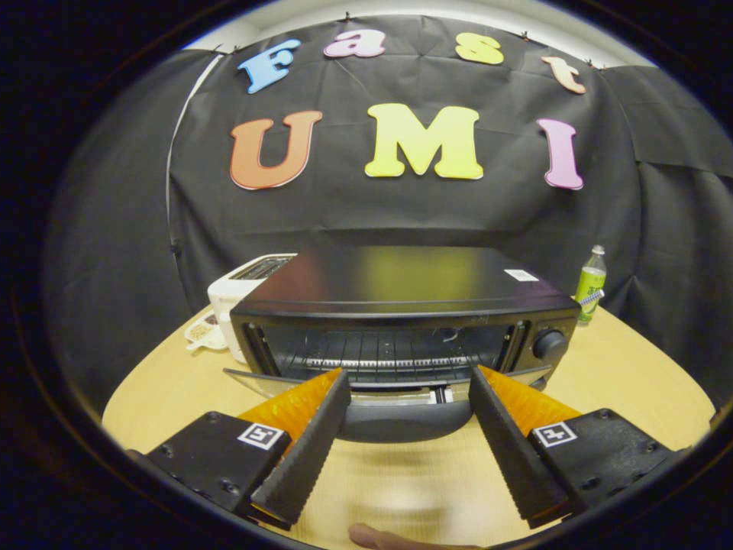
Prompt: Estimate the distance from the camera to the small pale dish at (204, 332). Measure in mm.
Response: 462 millimeters

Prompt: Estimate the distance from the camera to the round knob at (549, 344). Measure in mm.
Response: 176 millimeters

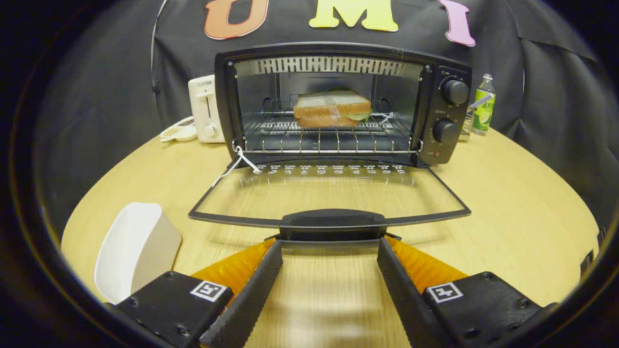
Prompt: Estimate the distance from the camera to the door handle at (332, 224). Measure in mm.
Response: 147 millimeters

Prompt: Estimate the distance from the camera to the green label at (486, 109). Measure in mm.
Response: 371 millimeters

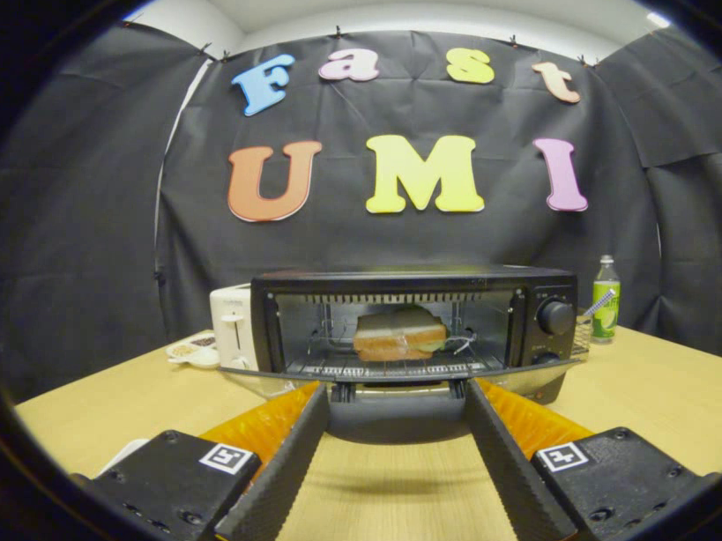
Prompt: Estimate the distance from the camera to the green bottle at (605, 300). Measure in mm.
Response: 344 millimeters

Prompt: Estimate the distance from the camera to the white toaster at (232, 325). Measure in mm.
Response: 385 millimeters

